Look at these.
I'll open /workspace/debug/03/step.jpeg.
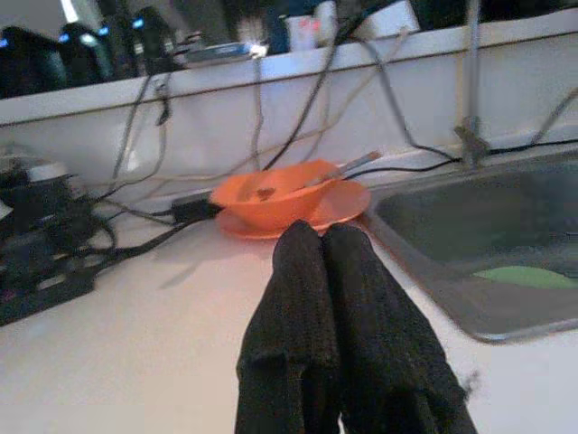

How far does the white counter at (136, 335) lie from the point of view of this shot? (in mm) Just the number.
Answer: 325
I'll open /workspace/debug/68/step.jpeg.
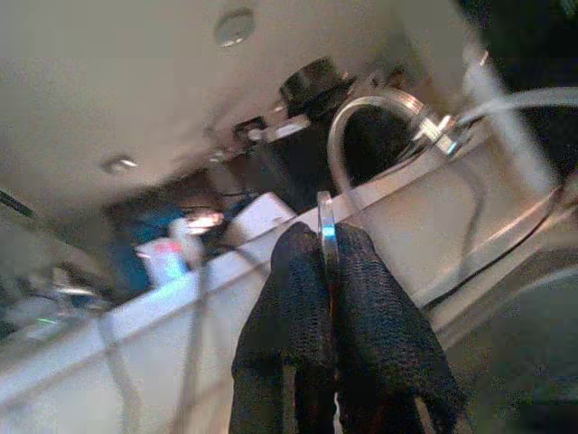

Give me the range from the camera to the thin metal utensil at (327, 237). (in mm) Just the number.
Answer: 78
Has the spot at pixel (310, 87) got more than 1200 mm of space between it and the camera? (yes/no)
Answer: No
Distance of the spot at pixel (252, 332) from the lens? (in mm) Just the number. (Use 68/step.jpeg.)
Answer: 66
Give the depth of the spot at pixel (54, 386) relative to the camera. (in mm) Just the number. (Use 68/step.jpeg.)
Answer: 418
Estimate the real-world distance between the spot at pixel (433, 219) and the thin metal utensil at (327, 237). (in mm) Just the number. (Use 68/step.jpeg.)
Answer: 619
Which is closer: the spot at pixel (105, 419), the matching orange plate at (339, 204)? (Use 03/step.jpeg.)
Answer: spot at pixel (105, 419)
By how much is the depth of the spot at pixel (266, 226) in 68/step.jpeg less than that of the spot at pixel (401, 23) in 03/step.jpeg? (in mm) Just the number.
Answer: 76
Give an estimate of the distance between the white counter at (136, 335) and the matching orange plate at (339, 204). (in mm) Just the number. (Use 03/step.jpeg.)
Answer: 320
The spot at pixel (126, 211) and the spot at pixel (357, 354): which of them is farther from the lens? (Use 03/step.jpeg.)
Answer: spot at pixel (126, 211)
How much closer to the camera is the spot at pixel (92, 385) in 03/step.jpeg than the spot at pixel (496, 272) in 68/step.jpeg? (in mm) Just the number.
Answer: 333
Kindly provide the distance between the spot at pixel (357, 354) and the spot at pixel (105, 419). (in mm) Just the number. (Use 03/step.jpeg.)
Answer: 250
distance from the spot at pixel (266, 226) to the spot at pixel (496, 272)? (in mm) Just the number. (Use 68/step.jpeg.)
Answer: 398
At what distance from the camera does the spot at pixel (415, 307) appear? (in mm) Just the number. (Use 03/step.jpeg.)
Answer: 69
